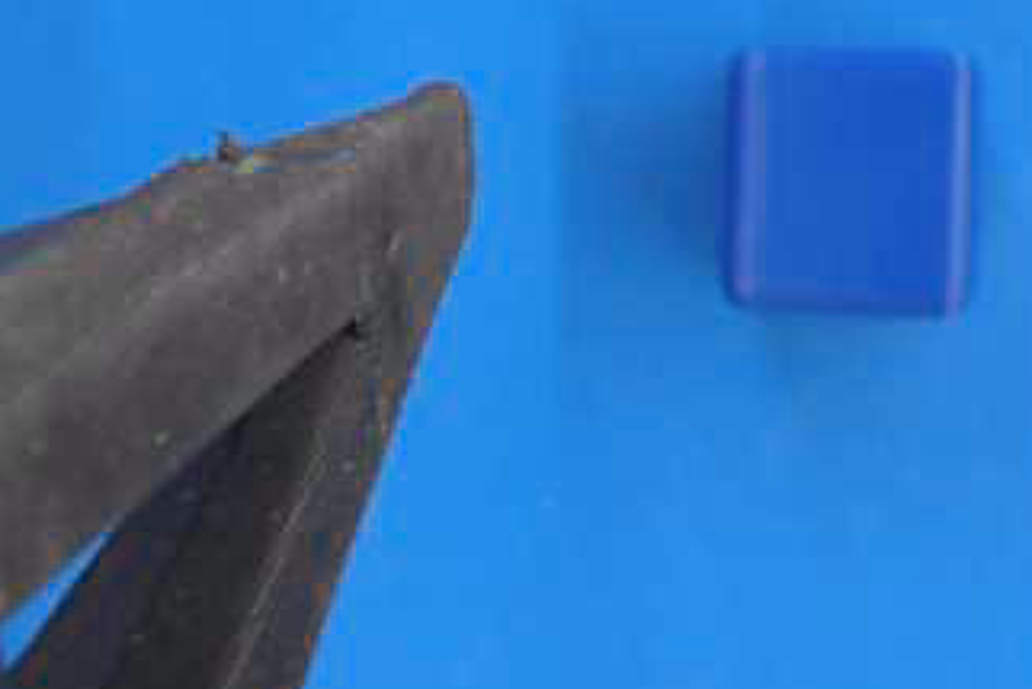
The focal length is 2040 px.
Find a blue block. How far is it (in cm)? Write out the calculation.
Pixel: (850, 184)
Opposite edges: (846, 312), (851, 49)
Span in pixels = sqrt((851 - 846)^2 + (312 - 49)^2) = 263 px
Physical span: about 4.0 cm
Depth = focal length * physical span / span in pixels = 2040 * 4.0 / 263 = 31.0 cm
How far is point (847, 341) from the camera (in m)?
0.353
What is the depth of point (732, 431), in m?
0.352
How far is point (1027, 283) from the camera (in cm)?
35.4
